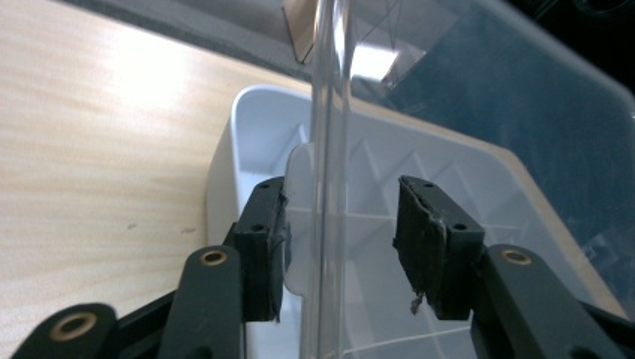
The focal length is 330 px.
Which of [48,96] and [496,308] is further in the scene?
[48,96]

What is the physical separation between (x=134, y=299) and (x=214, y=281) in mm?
148

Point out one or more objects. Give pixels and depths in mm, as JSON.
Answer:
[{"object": "box", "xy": [247, 127], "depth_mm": 225}]

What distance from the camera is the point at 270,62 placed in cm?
156.5

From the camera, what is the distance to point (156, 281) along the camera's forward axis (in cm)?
18.7

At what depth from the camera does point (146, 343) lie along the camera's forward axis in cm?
6.1

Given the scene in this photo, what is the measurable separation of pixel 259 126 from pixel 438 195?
16.3 centimetres

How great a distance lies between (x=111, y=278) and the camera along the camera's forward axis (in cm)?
17.7

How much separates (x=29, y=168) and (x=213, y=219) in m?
0.11

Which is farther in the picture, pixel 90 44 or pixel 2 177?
pixel 90 44

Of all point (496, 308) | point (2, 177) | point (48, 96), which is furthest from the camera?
point (48, 96)

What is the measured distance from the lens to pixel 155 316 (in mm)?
64

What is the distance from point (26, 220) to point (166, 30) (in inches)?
54.58

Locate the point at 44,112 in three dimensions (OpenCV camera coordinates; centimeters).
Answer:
(-17.6, -4.3, 20.8)

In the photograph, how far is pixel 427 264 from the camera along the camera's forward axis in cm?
8.2

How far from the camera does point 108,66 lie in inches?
10.00

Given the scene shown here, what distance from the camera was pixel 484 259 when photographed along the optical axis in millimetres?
69

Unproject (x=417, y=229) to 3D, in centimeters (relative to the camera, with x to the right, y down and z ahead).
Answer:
(2.7, 1.4, 8.8)
